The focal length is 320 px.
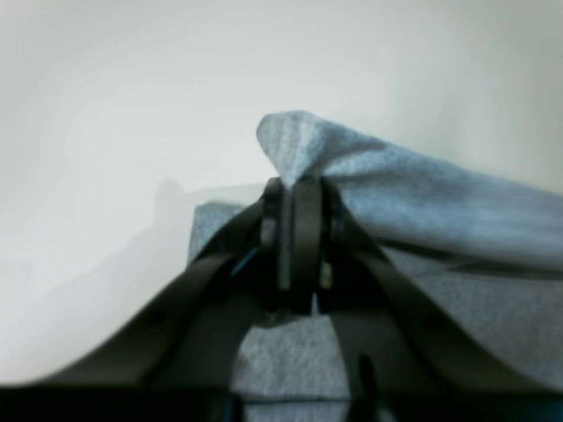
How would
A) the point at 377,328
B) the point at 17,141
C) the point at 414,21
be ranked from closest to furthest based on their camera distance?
the point at 377,328, the point at 17,141, the point at 414,21

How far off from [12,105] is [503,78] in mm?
375

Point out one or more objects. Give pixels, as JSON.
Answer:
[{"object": "T-shirt", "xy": [478, 199]}]

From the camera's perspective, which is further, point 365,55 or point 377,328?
point 365,55

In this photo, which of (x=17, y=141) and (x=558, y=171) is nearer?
(x=17, y=141)

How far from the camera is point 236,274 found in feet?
0.270

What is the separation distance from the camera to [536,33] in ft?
0.976

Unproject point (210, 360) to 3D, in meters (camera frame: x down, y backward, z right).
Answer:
(0.034, -0.072, -0.016)

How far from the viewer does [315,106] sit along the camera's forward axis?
234 millimetres

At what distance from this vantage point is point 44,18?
195mm

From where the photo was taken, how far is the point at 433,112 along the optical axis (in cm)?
25.9

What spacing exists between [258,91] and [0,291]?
19.2 centimetres

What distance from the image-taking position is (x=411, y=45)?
25.9 centimetres

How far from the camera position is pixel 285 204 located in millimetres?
104

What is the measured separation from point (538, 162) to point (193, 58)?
31.3 centimetres

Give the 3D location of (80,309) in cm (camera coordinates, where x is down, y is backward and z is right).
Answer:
(5.7, -18.8, -11.4)

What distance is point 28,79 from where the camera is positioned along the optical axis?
0.191 meters

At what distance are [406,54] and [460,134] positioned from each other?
8.2 centimetres
